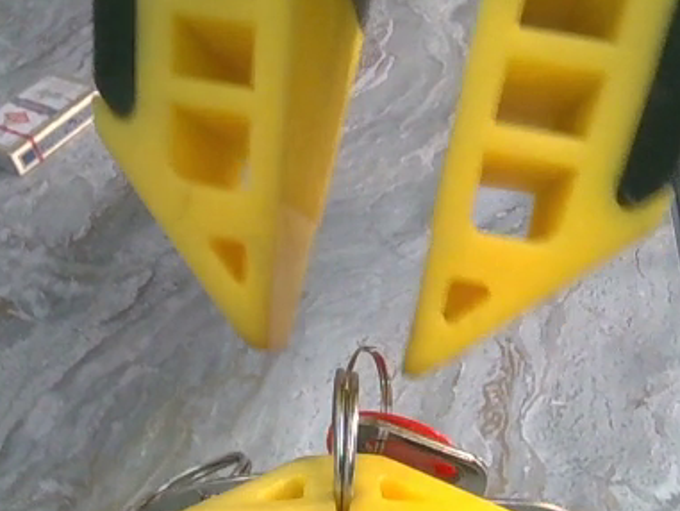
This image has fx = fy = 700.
(1) How far from the camera would you say the spot at (56, 192) is (cm)? Tell me briefly.
Solution: I'd estimate 43.8 cm.
(2) What's the z-distance of the spot at (113, 443) from the camera (cm)? Tell me briefly.
Solution: Roughly 30.9 cm from the viewpoint.
(3) What's the z-distance of the spot at (31, 279) from the camera (cm)? Tell me briefly.
Solution: It's about 38.5 cm away.
(4) whats closer to the camera the spot at (559, 293) or the spot at (302, 140)
Tell me briefly.
Solution: The spot at (302, 140), it seems.
(5) In terms of distance from the camera, by what margin does the spot at (409, 202) exceed the spot at (539, 77) (cm)? Tell me briefly.
Solution: The spot at (409, 202) is 32.0 cm farther back.
